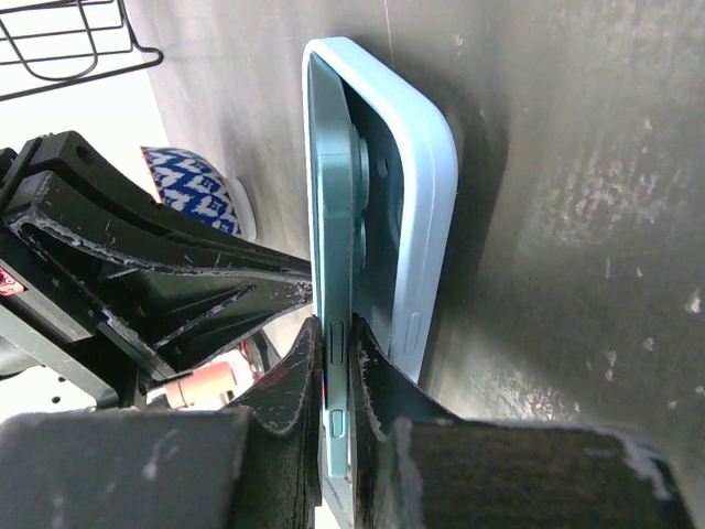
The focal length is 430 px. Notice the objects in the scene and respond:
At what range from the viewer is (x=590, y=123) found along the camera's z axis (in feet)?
0.234

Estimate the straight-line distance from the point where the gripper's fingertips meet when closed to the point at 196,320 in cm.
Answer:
7.2

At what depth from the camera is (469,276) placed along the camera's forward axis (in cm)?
11.3

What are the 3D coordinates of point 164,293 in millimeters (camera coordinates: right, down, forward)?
(-77, 11, 177)

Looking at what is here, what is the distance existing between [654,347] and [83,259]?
0.165 metres

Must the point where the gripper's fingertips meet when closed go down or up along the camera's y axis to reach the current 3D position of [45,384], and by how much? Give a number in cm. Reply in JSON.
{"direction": "down", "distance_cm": 2.5}

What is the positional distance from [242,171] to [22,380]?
17.4 centimetres

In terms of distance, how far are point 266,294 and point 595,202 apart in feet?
0.480

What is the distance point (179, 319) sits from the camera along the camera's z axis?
184mm

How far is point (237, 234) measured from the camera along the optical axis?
0.932 feet

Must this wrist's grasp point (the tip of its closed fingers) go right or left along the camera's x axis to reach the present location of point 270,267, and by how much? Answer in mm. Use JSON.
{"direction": "left", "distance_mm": 32}

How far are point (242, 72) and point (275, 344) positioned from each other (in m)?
0.244

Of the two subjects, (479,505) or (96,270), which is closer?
(479,505)

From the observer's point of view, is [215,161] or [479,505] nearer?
[479,505]

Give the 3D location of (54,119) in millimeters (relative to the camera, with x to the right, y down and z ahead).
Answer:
(-407, -203, 583)

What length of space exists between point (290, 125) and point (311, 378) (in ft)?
0.428

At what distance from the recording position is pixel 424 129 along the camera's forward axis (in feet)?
0.283

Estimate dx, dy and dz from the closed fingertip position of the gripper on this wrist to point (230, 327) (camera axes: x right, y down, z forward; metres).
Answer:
(-0.053, 0.008, 0.053)

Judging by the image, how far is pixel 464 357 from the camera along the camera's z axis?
0.421 ft

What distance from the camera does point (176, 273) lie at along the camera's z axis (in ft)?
0.535

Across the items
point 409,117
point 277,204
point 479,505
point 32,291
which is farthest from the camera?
point 277,204

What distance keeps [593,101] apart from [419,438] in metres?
0.064

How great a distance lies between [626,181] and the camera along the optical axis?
6.9 cm

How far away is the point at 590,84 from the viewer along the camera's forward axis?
69mm

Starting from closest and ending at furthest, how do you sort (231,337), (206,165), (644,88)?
(644,88), (231,337), (206,165)

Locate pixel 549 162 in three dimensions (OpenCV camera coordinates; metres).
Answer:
(0.037, -0.020, 0.081)
